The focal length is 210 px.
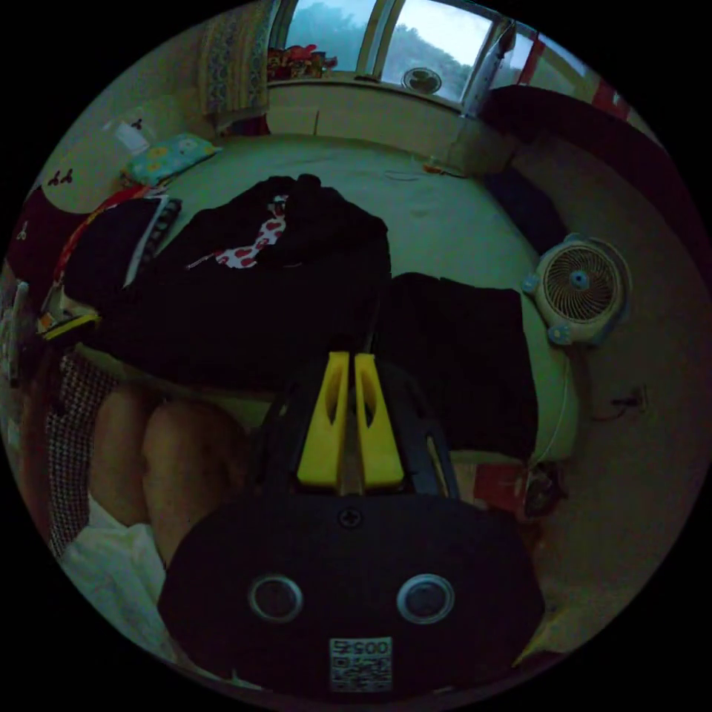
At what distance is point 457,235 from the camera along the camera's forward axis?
0.628 m

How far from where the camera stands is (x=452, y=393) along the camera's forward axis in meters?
0.399

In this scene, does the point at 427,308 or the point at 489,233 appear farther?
the point at 489,233

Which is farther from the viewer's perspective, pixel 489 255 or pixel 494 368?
pixel 489 255

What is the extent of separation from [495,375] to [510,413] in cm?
9.5

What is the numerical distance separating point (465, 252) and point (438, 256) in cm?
13.6

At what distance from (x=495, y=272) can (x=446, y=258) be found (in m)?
0.197

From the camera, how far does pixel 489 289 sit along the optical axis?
48.5cm

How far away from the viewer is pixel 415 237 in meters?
0.573

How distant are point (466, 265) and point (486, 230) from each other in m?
0.381

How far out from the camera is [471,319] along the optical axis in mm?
451

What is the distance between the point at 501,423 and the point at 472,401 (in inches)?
3.66

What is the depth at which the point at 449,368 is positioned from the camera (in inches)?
16.42

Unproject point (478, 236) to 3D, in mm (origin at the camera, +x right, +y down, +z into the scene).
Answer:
(478, -497, 660)

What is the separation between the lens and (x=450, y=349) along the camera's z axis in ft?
1.407

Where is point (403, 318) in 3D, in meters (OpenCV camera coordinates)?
(0.097, -0.092, 0.435)

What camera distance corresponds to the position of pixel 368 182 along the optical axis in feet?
2.339

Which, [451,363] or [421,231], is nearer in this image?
[451,363]

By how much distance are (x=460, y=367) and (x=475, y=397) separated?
73mm

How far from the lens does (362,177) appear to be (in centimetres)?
73.4

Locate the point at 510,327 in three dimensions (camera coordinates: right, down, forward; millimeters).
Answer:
(394, -88, 452)
